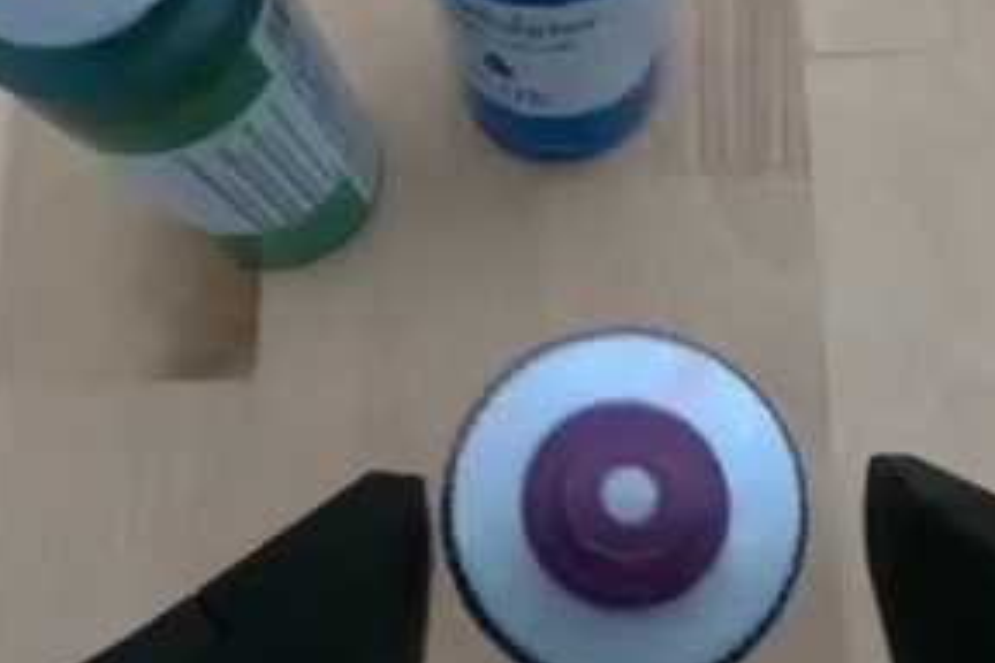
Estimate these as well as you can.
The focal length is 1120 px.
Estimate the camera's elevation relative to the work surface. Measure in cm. approx. 17.7cm
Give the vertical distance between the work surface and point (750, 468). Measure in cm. approx. 9.1cm
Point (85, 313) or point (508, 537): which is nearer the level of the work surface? point (85, 313)
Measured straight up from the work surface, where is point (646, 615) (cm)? approx. 9.2cm
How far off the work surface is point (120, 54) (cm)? approx. 7.8cm
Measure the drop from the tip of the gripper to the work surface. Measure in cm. approx. 6.6cm
